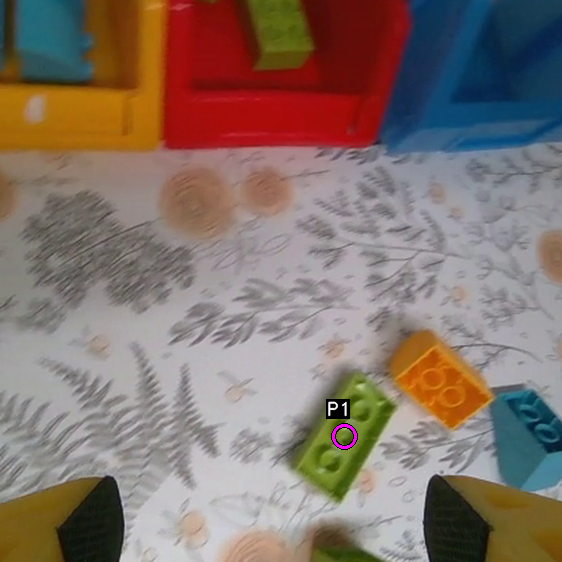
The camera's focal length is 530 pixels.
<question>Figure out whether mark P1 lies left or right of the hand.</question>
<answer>Right</answer>
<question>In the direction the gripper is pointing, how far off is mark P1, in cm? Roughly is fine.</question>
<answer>16 cm</answer>
